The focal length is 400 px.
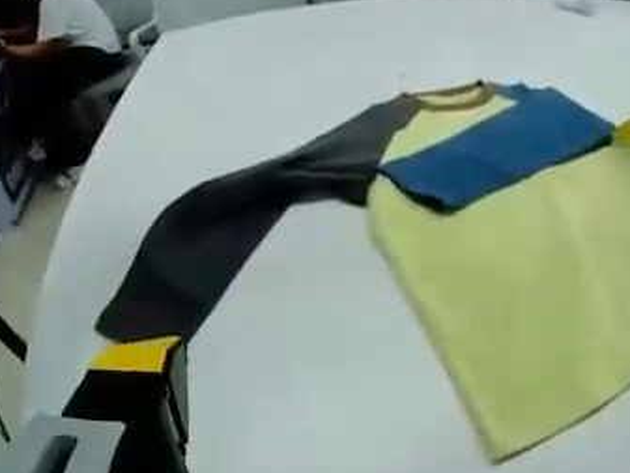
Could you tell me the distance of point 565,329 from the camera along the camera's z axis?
0.24 metres

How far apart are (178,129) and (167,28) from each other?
2284mm

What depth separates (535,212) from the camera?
0.32m

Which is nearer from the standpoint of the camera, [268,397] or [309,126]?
[268,397]

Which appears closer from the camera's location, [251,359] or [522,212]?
[251,359]

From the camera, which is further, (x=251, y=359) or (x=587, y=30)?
(x=587, y=30)

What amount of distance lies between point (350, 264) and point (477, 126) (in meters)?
0.25

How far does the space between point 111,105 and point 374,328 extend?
2.02 metres

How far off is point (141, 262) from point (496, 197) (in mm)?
333

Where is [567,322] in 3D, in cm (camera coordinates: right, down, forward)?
(17.5, 7.0, 24.0)

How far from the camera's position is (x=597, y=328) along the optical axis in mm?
229

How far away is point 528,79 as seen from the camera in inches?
20.42

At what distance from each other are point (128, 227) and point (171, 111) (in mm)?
256

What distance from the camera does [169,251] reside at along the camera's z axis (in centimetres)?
34.3

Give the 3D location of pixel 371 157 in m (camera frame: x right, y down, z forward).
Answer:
(0.057, -0.081, 0.402)

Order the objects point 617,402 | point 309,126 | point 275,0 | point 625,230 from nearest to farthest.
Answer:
point 617,402 < point 625,230 < point 309,126 < point 275,0

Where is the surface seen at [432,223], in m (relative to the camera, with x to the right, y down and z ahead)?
(0.101, -0.010, 0.331)

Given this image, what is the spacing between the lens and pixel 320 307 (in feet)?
0.96

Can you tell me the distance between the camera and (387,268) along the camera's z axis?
308mm

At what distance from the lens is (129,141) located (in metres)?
0.52

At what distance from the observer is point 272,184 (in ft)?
1.27

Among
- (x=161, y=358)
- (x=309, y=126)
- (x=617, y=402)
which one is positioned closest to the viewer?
(x=161, y=358)

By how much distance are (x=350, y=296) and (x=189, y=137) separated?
1.070 ft
